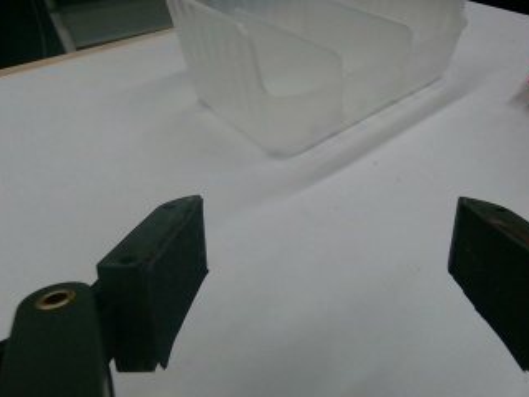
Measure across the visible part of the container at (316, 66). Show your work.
True size: about 22.2 cm
Edges: (192, 78), (438, 78)
Apparent size = 438 - 192 = 246 px
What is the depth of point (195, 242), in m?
0.091
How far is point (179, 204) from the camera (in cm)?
9.3
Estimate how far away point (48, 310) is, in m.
0.060
